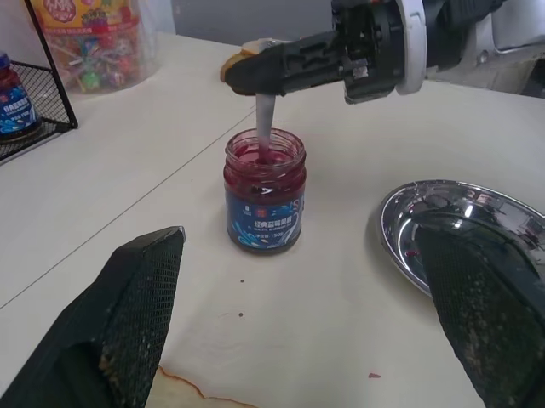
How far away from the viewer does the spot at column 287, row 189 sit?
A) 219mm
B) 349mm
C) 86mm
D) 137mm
A) 219mm
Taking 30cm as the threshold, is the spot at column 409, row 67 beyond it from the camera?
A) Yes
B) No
B) No
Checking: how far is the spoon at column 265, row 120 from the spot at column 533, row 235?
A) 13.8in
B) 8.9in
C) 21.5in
B) 8.9in
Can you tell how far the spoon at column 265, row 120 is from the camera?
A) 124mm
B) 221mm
B) 221mm
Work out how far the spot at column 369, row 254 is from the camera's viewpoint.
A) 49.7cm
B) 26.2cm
B) 26.2cm
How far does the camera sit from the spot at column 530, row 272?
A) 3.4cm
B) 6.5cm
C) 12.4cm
B) 6.5cm
